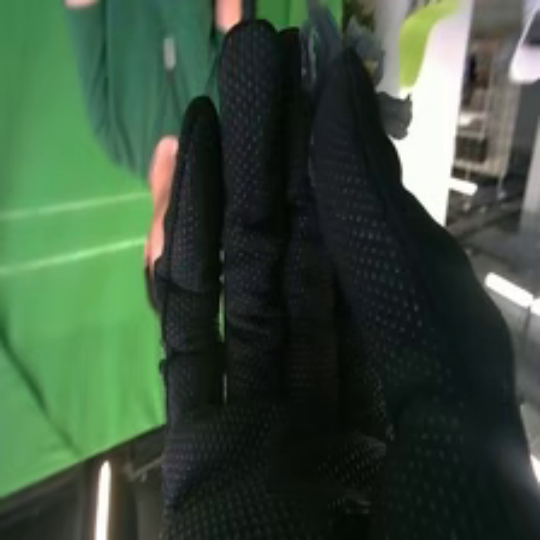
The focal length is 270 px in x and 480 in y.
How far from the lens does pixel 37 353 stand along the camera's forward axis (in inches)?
41.44

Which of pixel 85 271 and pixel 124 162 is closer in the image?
pixel 124 162

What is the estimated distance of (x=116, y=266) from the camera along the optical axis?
1124 mm

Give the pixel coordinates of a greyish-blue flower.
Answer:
(394, 114)

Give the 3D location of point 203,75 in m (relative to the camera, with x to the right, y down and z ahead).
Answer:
(-0.186, -0.293, 0.734)

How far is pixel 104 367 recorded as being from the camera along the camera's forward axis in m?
1.176

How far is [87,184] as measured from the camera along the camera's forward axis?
1.020 meters

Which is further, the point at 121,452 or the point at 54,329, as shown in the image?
the point at 121,452

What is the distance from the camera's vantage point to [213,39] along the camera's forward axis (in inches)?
29.05

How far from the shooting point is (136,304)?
1.190 meters

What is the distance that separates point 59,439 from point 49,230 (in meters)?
0.516

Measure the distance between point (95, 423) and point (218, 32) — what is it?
1.083 meters

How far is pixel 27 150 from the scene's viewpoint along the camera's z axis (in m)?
0.922

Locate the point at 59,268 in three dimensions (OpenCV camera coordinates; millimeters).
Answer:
(-817, 1, 1034)

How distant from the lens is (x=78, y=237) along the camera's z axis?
1.042 metres

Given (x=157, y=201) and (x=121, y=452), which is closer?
(x=157, y=201)

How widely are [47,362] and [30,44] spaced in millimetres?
660

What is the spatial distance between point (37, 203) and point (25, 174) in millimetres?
62
